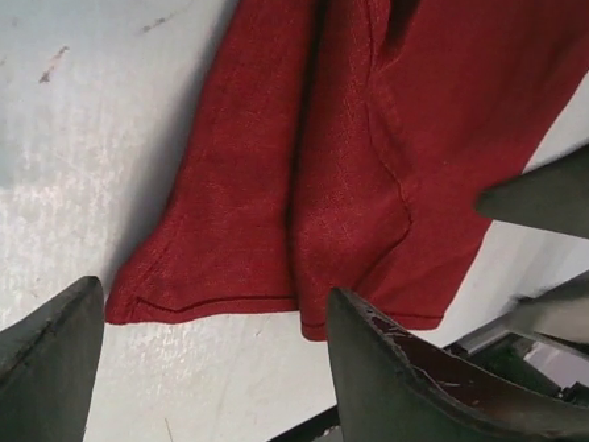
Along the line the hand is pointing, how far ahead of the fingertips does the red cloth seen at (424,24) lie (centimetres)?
12.2 centimetres

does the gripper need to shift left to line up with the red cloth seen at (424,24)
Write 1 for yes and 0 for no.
0

